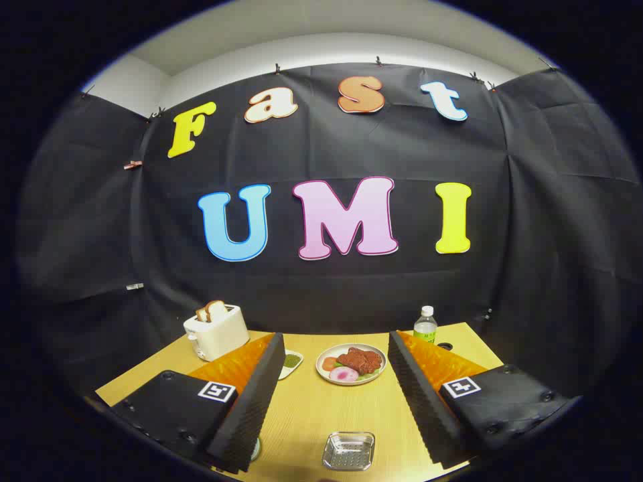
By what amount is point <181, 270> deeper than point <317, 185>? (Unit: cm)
12 centimetres
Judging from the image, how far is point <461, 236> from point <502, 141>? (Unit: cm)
61 centimetres
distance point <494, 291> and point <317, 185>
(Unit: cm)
94 centimetres
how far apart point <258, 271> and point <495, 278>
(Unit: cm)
103 centimetres
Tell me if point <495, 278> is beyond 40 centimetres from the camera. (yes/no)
Yes
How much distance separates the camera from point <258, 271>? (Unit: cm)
85 centimetres
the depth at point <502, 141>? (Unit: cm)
66 centimetres
